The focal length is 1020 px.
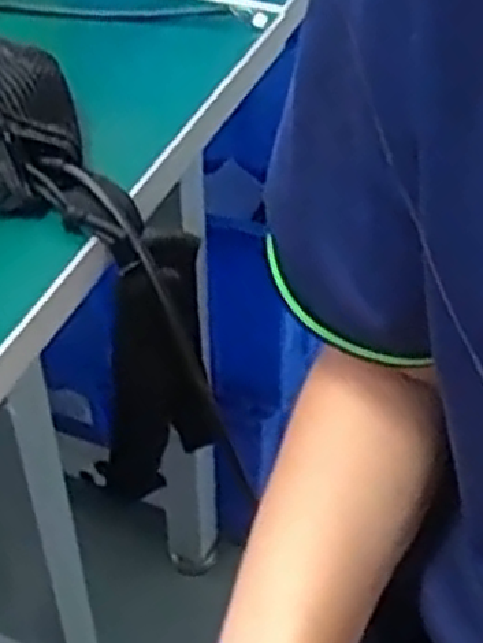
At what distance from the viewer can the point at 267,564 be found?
1.195 feet

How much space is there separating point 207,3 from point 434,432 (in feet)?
0.830

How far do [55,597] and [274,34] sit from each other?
458 mm

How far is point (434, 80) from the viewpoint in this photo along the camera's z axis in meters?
0.269

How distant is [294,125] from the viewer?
0.360 metres

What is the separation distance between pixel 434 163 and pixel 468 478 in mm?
120

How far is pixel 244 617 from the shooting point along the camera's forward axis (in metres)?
0.351

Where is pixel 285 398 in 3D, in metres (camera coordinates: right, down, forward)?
(0.042, 0.074, 0.972)

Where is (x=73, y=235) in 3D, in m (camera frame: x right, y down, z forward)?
(-0.066, -0.033, 0.399)

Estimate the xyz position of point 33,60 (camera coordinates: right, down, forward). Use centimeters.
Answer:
(-8.9, -11.1, 43.6)

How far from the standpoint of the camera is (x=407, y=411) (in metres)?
0.399

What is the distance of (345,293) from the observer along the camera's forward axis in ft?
1.167

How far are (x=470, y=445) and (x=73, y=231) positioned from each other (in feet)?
0.565

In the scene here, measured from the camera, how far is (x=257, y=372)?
38.10 inches

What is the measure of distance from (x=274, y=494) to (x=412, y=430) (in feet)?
0.196

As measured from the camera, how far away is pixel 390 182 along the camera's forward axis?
1.067 ft

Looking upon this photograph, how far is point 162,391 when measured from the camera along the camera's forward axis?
1.516 ft
